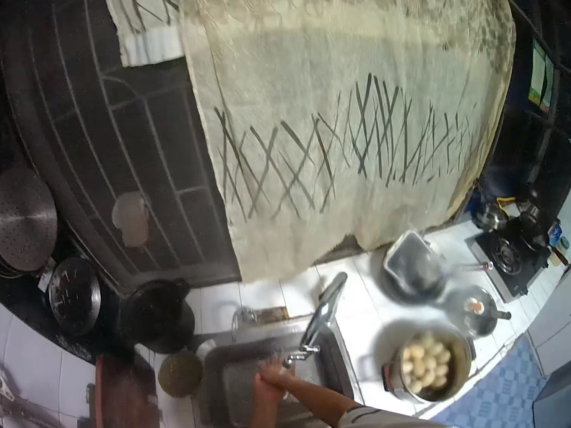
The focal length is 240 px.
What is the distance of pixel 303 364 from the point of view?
30.01 inches

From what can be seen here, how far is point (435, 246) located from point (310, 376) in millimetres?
736

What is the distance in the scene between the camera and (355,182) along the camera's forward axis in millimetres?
670

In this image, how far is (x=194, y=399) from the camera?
0.52 metres

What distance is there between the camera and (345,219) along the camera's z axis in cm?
75.8

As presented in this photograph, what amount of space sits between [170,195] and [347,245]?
2.263 feet

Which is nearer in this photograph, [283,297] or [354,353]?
[354,353]

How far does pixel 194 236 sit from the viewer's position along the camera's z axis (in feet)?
2.56

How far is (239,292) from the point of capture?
31.48 inches

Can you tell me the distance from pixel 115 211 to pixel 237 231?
1.414 ft

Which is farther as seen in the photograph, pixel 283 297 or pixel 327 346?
pixel 283 297

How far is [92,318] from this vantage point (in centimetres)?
52.5

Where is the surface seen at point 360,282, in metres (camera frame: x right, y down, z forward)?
(0.284, 0.254, 0.830)

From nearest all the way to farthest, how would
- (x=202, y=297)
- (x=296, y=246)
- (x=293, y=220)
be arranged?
(x=293, y=220)
(x=296, y=246)
(x=202, y=297)

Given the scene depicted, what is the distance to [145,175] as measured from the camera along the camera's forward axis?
615mm

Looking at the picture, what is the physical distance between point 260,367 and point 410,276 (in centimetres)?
58.9

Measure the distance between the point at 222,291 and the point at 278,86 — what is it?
694 millimetres

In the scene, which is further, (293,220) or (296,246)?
(296,246)

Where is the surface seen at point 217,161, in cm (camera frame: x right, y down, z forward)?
(-14.0, -11.0, 46.6)

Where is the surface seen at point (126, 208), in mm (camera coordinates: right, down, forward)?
(-508, -25, 631)

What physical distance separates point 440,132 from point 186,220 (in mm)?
876

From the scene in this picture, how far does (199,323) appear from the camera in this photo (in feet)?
2.35

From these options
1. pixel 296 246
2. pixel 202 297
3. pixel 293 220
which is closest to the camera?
pixel 293 220
